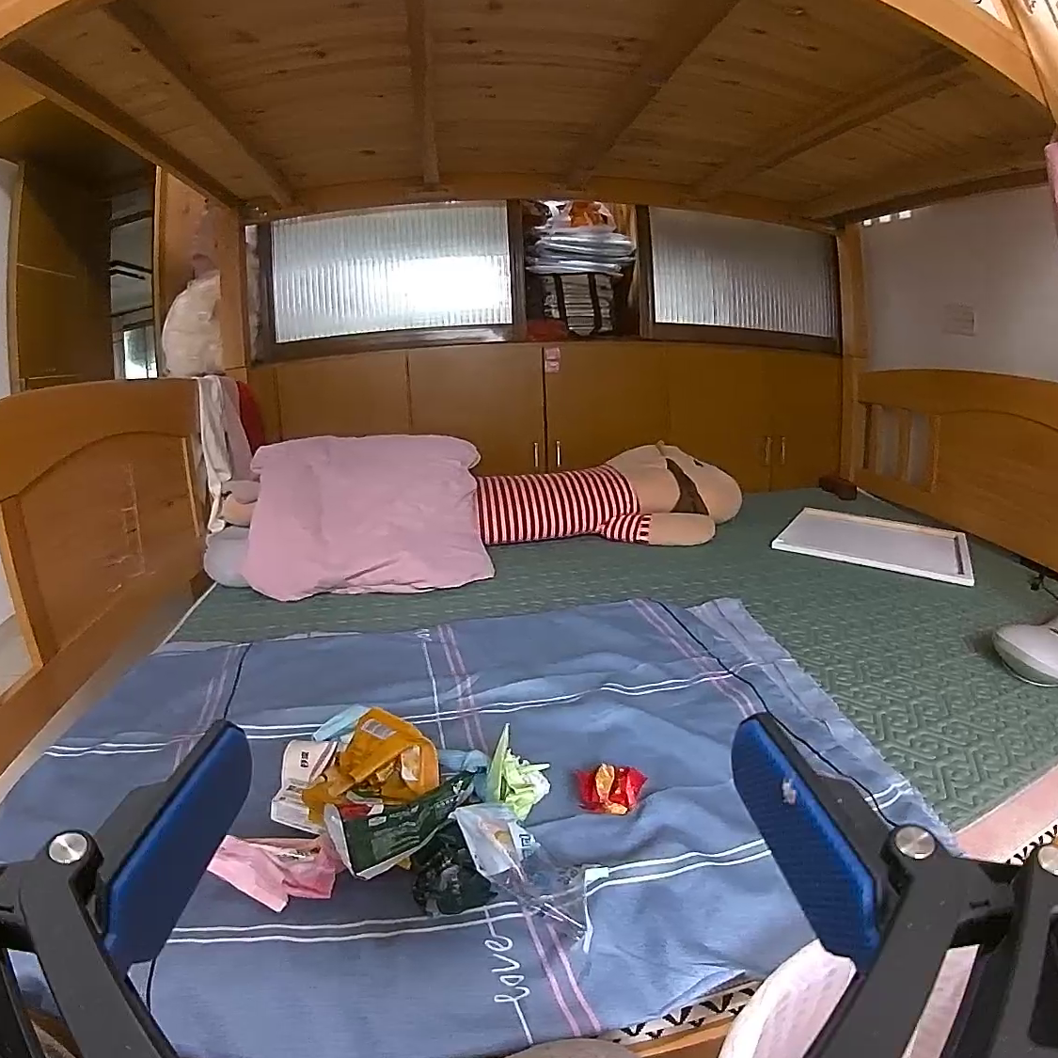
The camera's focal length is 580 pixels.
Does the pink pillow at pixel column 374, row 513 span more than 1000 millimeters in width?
no

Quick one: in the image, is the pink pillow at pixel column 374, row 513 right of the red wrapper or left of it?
left

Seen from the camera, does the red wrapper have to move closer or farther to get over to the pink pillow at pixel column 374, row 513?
farther

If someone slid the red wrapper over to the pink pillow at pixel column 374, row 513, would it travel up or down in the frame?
up

